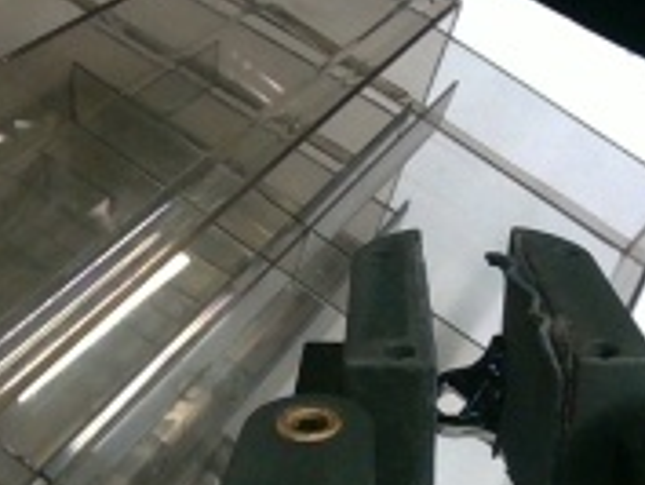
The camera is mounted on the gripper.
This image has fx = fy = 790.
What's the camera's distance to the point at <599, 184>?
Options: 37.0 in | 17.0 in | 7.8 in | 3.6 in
7.8 in

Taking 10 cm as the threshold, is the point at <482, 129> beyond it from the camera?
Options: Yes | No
Yes

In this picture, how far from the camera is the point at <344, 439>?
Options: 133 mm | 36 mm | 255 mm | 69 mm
69 mm

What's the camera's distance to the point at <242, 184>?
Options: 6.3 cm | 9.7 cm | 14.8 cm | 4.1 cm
14.8 cm

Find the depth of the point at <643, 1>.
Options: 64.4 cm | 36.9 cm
64.4 cm

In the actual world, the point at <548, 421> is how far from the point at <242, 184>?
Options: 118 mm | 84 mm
84 mm

